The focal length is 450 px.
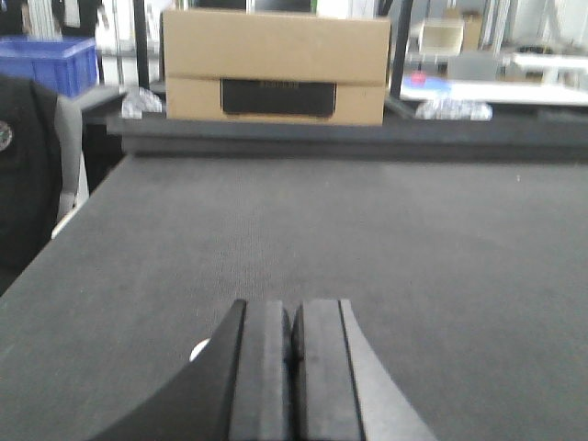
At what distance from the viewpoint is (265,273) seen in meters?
0.54

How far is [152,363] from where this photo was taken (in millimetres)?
392

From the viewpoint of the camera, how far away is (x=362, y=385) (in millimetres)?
78

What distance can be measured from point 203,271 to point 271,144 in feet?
1.48

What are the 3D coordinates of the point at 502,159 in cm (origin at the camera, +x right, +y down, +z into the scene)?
(46.9, -8.8, 98.0)

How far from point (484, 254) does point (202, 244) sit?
0.37m

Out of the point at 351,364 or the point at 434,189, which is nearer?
the point at 351,364

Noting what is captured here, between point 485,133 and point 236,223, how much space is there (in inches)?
23.96

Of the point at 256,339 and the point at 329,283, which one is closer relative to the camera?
the point at 256,339

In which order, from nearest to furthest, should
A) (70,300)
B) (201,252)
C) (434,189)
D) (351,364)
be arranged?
(351,364) < (70,300) < (201,252) < (434,189)

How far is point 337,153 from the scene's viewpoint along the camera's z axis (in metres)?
0.96

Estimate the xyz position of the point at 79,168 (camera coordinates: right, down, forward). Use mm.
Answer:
(-435, -68, 975)

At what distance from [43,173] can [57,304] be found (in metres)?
0.55

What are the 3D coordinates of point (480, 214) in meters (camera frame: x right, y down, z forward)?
(0.318, 0.023, 0.733)

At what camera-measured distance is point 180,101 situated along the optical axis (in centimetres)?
95.9

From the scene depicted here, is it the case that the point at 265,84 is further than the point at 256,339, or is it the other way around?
the point at 265,84

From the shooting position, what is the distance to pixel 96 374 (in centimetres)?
37.9

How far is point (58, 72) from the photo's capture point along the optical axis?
3.684ft

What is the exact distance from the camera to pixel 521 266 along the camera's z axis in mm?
575

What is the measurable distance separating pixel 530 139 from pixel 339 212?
526mm

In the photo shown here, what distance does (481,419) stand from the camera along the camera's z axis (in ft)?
1.15

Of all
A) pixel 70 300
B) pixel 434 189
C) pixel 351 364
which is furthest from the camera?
pixel 434 189

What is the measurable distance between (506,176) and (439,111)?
269 millimetres
